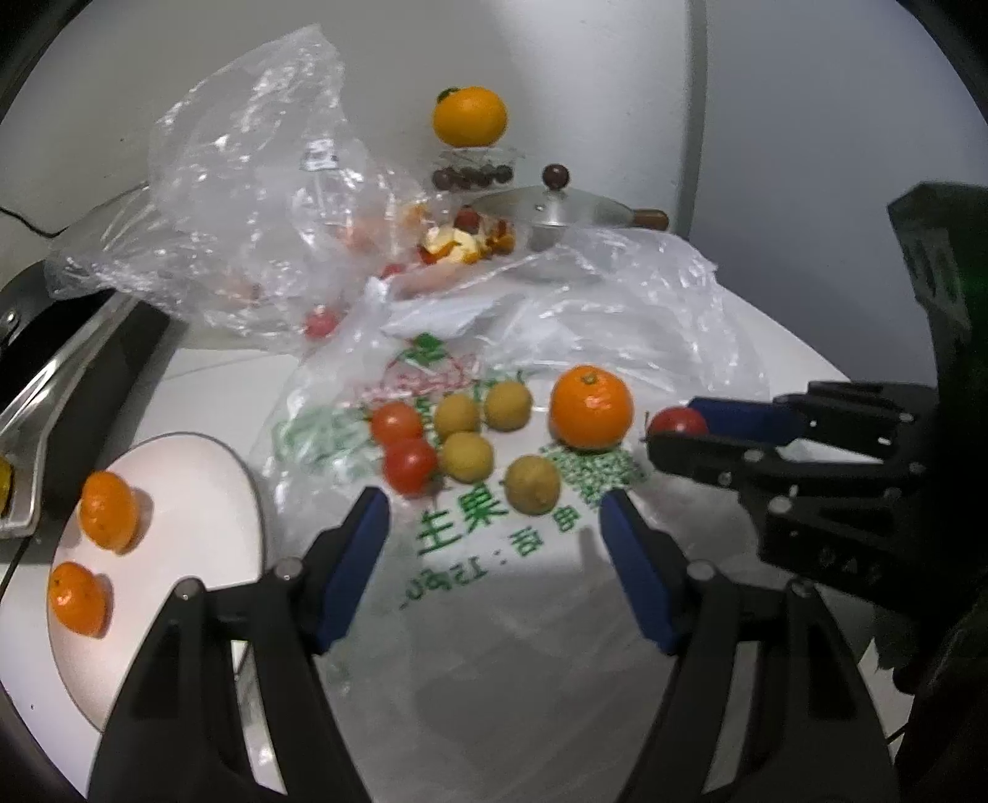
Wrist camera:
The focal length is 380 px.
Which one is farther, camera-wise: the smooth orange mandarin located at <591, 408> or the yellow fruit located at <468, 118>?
My answer is the yellow fruit.

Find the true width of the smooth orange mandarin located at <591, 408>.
It's about 0.043 m across.

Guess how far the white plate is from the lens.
About 0.159 m from the camera.

